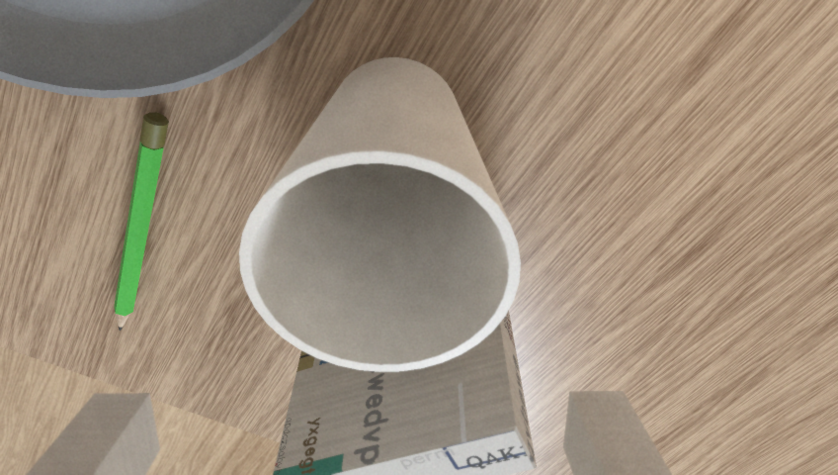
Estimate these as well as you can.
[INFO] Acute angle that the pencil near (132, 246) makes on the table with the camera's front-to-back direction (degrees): 23
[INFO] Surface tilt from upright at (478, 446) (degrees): 90
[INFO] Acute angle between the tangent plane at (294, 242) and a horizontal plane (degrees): 83
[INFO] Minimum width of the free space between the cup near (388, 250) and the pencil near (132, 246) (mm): 63
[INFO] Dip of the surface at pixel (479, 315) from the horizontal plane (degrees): 83
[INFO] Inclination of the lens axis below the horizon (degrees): 55
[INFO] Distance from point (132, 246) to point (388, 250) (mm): 128
